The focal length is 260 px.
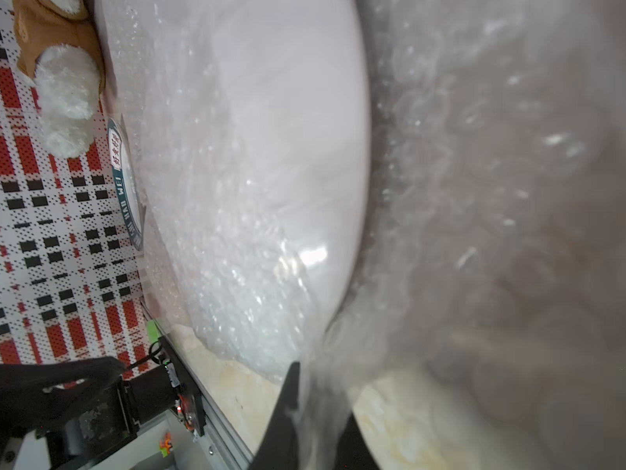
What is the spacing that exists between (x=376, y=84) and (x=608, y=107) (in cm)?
4.4

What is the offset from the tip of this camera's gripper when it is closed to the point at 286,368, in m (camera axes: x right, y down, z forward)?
(-0.009, 0.009, 0.029)

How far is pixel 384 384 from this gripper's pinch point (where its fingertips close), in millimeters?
32

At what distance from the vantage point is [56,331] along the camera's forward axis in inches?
21.65

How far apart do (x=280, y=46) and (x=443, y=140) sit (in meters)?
0.051

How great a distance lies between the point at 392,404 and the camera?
103mm

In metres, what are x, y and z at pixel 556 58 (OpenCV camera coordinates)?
(0.047, -0.032, 0.052)

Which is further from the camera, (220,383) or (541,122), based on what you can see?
(220,383)

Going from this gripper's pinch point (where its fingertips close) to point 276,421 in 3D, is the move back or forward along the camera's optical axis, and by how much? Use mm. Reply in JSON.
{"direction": "back", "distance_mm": 26}

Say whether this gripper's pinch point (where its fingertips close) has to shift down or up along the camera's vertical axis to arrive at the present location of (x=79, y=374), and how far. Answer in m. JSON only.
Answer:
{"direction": "down", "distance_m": 0.032}

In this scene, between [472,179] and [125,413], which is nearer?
[472,179]

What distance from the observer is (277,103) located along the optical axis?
78 mm

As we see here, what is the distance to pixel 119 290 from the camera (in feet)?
2.054

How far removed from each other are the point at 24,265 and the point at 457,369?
0.762 metres

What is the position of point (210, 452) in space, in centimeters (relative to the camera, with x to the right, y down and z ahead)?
(-13.1, 25.8, 33.3)

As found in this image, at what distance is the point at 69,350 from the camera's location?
0.567 meters

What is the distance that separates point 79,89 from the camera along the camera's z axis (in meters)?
0.345

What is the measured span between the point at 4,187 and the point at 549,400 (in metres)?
0.789

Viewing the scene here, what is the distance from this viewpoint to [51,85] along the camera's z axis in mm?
350

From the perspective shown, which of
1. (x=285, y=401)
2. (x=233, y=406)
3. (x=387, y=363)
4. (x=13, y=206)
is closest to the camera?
(x=285, y=401)

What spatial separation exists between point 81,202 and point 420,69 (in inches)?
29.28

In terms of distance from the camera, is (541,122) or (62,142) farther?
(62,142)

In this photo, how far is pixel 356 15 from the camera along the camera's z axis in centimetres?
6.7

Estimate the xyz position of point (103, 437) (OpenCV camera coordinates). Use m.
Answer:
(-0.262, 0.236, 0.320)

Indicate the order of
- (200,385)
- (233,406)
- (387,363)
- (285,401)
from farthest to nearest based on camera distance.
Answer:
(200,385) → (233,406) → (387,363) → (285,401)

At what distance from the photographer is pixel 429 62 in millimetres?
62

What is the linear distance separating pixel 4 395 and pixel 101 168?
23.14 inches
